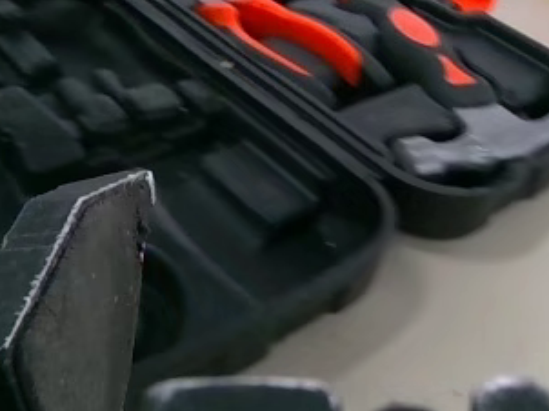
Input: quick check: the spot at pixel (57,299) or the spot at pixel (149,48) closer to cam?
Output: the spot at pixel (57,299)
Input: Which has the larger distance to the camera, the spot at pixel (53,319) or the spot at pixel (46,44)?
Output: the spot at pixel (46,44)
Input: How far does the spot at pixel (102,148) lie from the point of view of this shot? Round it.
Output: roughly 27 cm
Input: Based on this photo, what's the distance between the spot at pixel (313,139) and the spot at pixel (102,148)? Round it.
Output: roughly 8 cm
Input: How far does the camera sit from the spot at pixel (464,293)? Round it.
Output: roughly 25 cm
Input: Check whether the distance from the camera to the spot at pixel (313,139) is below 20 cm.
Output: nope
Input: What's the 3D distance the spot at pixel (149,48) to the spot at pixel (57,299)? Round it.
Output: roughly 27 cm
